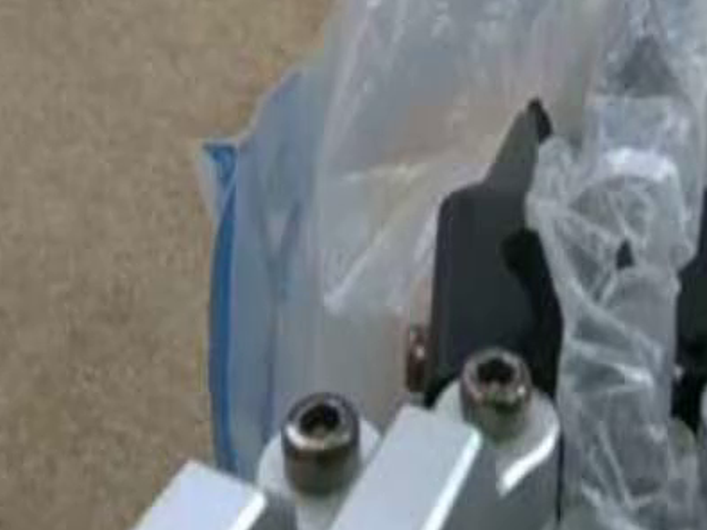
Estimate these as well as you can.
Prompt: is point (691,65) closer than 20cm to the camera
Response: yep

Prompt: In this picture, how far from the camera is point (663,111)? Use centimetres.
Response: The distance between the camera and point (663,111) comes out to 10.4cm.

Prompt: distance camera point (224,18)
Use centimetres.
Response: The distance between the camera and point (224,18) comes out to 56.2cm.

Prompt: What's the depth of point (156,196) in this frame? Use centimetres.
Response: The camera is separated from point (156,196) by 50.2cm.

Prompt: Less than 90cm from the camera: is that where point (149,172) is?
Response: yep

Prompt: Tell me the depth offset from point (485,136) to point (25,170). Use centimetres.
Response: The depth of point (25,170) exceeds that of point (485,136) by 35.5cm.

